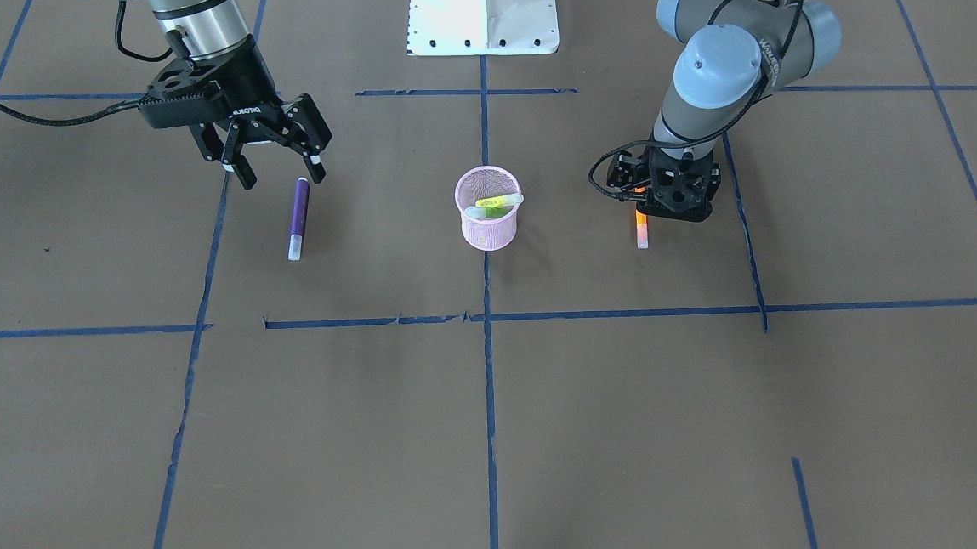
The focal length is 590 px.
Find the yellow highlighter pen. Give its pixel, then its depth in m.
(492, 201), 0.841 m
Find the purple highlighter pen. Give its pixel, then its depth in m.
(300, 207), 0.881 m
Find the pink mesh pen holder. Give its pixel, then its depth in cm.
(477, 183), 85.7 cm
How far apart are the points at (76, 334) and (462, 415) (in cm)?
54.3
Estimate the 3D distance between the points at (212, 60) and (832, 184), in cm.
89.5
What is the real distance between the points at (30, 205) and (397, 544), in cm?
74.0
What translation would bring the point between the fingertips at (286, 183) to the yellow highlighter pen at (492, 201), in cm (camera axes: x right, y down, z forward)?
24.2, 1.2, 13.1
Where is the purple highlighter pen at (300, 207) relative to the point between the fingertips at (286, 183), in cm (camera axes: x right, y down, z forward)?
-4.9, 1.8, 17.1
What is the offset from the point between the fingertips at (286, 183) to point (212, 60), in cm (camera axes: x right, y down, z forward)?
-1.4, -10.3, -14.1
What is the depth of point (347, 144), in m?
0.943
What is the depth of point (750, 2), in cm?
65.5
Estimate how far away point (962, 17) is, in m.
1.122
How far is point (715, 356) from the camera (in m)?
0.824
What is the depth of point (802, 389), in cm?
81.1
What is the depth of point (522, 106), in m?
0.987
